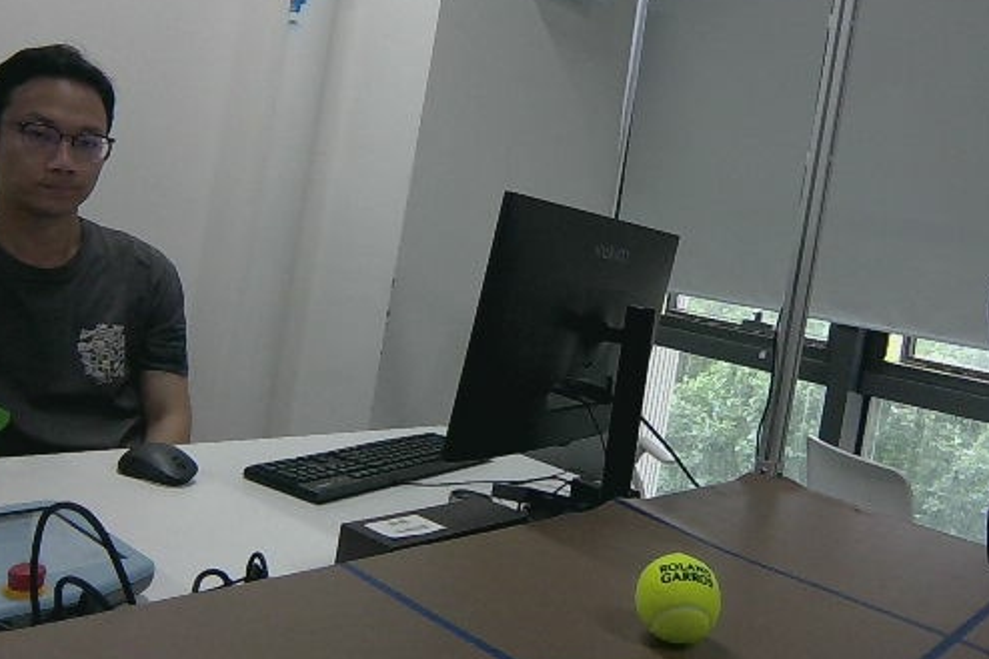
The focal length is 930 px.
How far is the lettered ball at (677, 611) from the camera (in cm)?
69.2
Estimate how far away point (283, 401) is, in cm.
264.7
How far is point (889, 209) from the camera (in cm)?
265.0
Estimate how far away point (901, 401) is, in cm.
273.4
